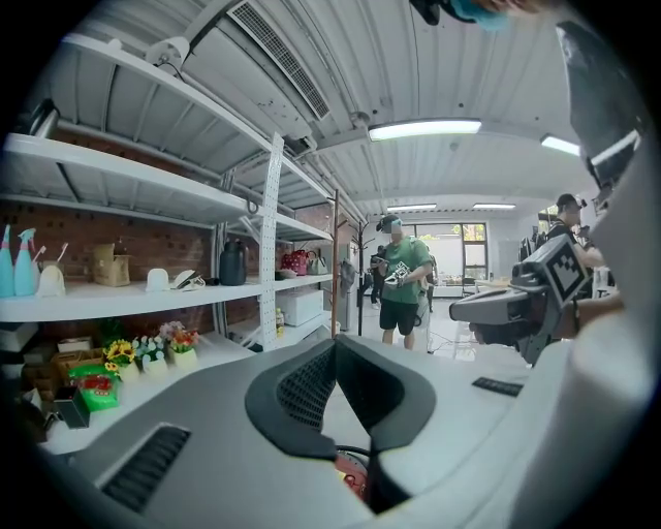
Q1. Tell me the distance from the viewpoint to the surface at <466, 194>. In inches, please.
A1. Approx. 105.8 inches.

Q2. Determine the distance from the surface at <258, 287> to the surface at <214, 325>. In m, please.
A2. Approx. 0.709 metres.

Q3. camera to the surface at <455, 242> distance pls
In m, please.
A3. Approx. 4.526 metres.

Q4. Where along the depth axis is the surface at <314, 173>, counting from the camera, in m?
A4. Approx. 2.078 metres.

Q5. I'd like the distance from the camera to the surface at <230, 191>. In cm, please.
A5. Approx. 110.7 centimetres.

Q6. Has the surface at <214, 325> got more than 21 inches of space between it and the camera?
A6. Yes.

